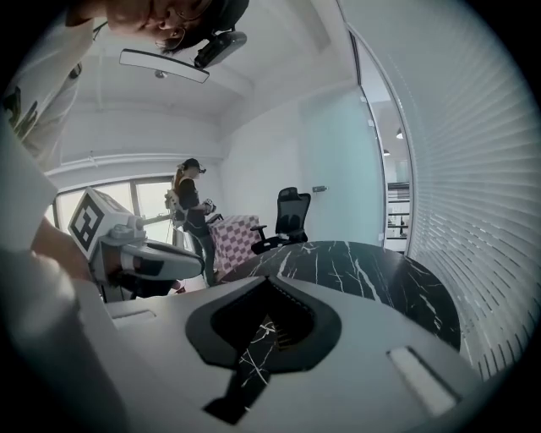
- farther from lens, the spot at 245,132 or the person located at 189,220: spot at 245,132
